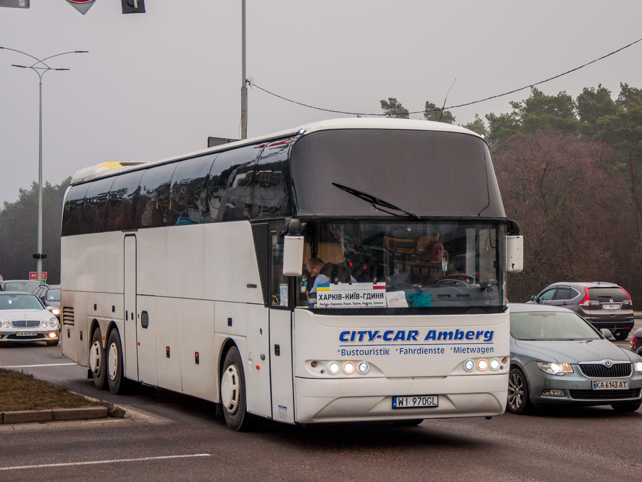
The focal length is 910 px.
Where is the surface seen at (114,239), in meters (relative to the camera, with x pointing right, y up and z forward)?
(-3.41, 0.03, 15.03)

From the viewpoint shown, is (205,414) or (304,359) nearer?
(304,359)

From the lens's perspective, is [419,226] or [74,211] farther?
[74,211]

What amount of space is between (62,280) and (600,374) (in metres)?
10.7

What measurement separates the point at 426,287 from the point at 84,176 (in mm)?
9929

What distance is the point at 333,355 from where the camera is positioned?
8.98 m

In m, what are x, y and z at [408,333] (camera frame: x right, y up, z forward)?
(0.89, -0.93, 9.19)

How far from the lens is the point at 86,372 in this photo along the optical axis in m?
18.4

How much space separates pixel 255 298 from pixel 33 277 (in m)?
50.7

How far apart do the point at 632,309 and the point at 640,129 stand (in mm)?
43500

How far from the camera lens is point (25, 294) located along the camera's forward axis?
26.6 meters

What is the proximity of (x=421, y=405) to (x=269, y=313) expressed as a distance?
187cm

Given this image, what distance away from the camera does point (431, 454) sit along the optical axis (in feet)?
30.1

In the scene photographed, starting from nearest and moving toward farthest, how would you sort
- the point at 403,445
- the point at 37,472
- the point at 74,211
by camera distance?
the point at 37,472
the point at 403,445
the point at 74,211

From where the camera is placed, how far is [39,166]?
155 ft

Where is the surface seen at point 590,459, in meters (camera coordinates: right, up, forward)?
(2.66, -2.16, 8.92)

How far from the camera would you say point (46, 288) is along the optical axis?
33984mm

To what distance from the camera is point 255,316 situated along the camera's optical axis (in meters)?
10.1

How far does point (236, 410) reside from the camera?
1056 centimetres

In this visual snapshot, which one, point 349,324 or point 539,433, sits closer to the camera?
point 349,324

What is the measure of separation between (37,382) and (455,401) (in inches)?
303

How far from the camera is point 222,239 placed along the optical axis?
11080mm

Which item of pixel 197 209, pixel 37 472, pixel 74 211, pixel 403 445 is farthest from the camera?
pixel 74 211
